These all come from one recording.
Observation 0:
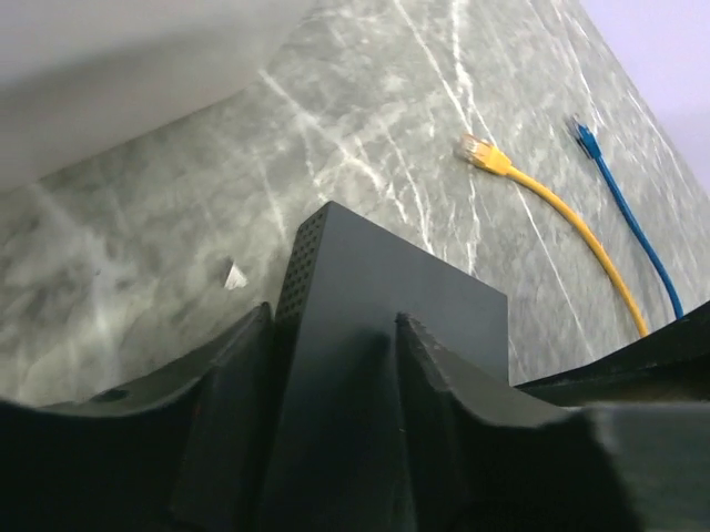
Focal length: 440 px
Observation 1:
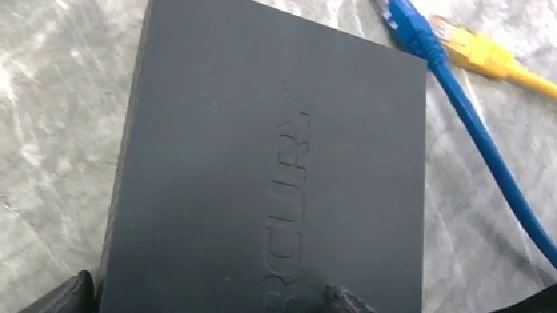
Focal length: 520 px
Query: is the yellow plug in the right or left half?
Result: right
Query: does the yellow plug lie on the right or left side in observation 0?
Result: right
